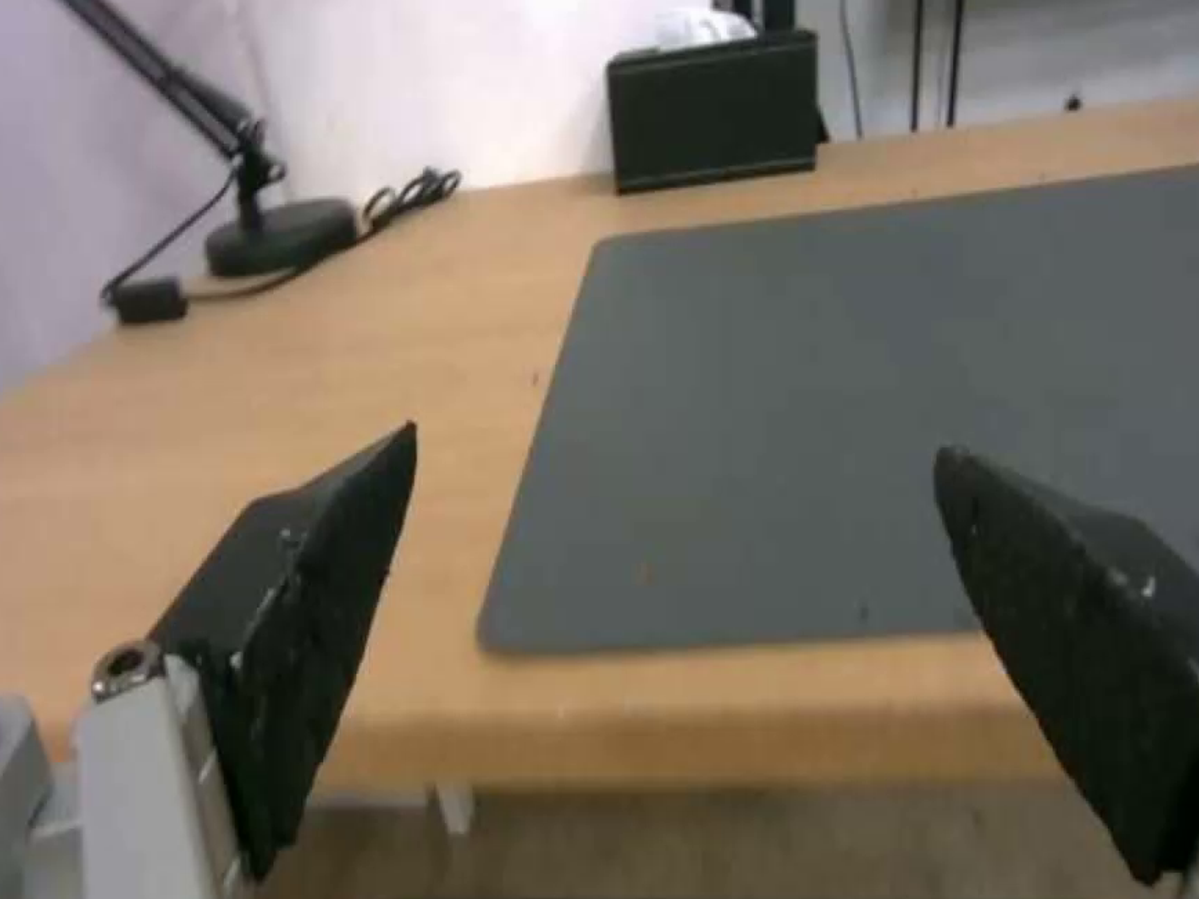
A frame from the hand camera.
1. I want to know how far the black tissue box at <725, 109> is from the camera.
approx. 62.9 centimeters
